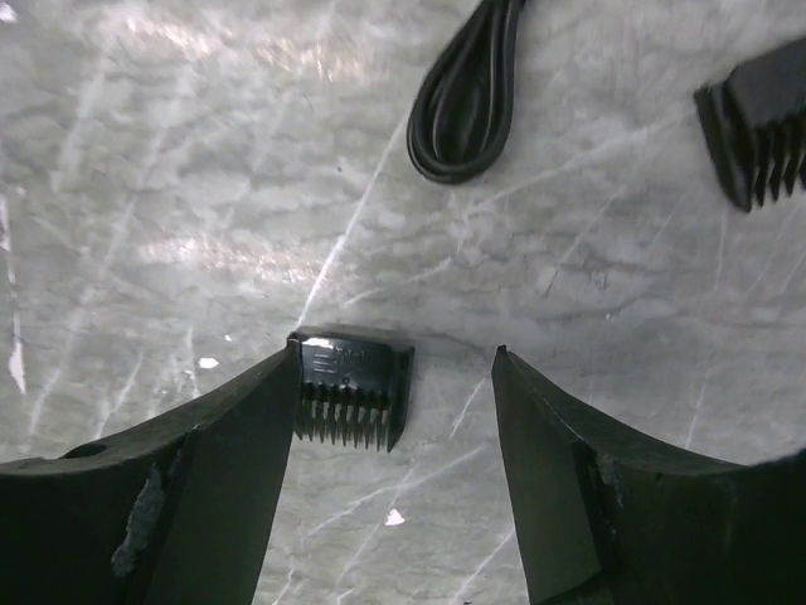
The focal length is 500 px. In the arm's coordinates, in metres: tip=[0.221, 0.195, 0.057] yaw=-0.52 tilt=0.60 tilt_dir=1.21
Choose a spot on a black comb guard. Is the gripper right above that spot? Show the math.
Black comb guard: at (353, 385)
Spot straight below the gripper: (412, 315)
Error right in the picture ≈ -0.023 m
Error up in the picture ≈ -0.027 m
Picture right, in the arm's axes = (cos(yaw), sin(yaw)) = (cos(-0.52), sin(-0.52)) = (0.868, -0.497)
Picture up, in the arm's axes = (-sin(yaw), cos(yaw)) = (0.497, 0.868)
Move = error right · picture right + error up · picture up = -0.023 · (0.868, -0.497) + (-0.027) · (0.497, 0.868) = (-0.033, -0.012) m
Goal = tip + move = (0.221, 0.195) + (-0.033, -0.012) = (0.188, 0.183) m
Length of the move = √((-0.033)² + (-0.012)²) = 0.035 m
Lined up (within 0.02 m)? 0.035 ≥ 0.02, so no
